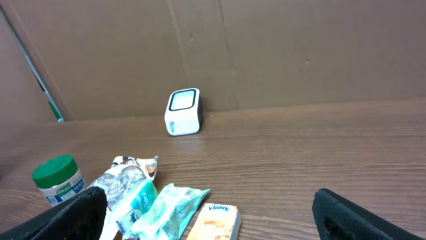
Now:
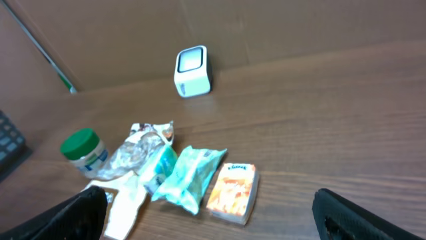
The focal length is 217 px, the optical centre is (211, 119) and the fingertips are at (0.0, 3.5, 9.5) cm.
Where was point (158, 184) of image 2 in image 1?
[132, 221]
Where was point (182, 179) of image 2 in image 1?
[158, 216]
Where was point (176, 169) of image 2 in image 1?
[154, 206]
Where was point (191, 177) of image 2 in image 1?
[169, 215]
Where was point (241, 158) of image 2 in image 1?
[223, 199]
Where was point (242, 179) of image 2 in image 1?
[223, 220]
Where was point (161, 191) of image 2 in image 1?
[134, 228]
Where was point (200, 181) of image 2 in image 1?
[177, 221]
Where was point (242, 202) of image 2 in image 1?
out of view
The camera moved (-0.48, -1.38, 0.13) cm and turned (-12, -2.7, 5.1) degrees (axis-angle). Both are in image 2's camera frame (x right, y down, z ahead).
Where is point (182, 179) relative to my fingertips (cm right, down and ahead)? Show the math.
Same point in image 1: (158, 216)
Lens distortion: small, but there's too little parallax to triangulate reliably
Estimated depth: about 31.6 cm
Right of the camera = (x - centre x) * depth / focal length = (182 - 211) * 31.6 / 217 = -4.2 cm
Down from the camera = (y - centre y) * depth / focal length = (179 - 119) * 31.6 / 217 = 8.7 cm
Offset = (right, down, depth) - fingertips = (-4.2, 8.7, 31.6) - (0.0, 3.5, 9.5) = (-4.2, 5.2, 22.1) cm
Between the fingers? no
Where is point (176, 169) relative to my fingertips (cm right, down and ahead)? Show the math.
Same point in image 1: (154, 206)
Lens distortion: small
Corrected for the turn = (154, 206) rotated by (12, 2.7, -5.1) degrees = (173, 160)
Shift in y = 160 - 169 = -9 px, too small to triangulate
Estimated depth: about 34.1 cm
Right of the camera: about -5.4 cm
Down from the camera: about 8.0 cm
Offset = (right, down, depth) - fingertips = (-5.4, 8.0, 34.1) - (0.0, 3.5, 9.5) = (-5.4, 4.5, 24.6) cm
Between the fingers? no
